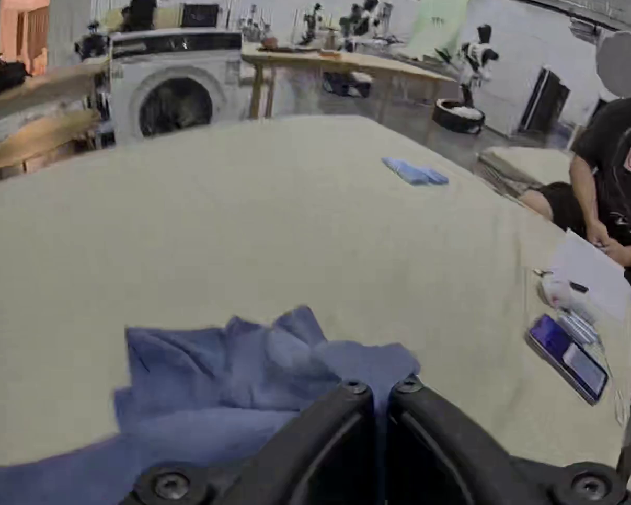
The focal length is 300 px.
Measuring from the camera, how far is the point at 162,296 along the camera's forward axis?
1.137ft

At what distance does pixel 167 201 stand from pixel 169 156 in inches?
8.26

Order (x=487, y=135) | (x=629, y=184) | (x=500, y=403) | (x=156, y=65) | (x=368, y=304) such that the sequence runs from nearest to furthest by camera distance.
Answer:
(x=500, y=403) → (x=368, y=304) → (x=629, y=184) → (x=156, y=65) → (x=487, y=135)

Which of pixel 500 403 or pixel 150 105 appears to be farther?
pixel 150 105

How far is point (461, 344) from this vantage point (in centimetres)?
33.5

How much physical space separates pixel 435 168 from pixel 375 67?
1.13 metres

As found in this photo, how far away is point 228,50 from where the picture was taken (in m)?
1.08

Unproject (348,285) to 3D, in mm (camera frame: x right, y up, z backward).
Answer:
(44, -45, -399)

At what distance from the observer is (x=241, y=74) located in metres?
1.21

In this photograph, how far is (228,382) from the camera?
0.26m

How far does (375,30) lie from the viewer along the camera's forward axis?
332.6cm

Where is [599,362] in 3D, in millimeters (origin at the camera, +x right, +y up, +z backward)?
(429, -187, -295)

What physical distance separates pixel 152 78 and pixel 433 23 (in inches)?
193.65

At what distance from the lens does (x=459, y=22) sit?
3318mm

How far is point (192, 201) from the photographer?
511 millimetres

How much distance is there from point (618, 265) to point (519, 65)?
4613 millimetres

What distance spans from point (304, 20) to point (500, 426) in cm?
727.4

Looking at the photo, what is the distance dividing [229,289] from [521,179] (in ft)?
5.26

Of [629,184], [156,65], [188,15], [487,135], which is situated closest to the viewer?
[629,184]

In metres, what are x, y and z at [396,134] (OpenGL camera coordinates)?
(0.280, 0.429, -0.988)

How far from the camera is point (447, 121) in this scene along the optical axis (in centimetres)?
340.0

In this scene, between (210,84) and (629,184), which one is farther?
(210,84)

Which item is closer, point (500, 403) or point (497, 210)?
point (500, 403)
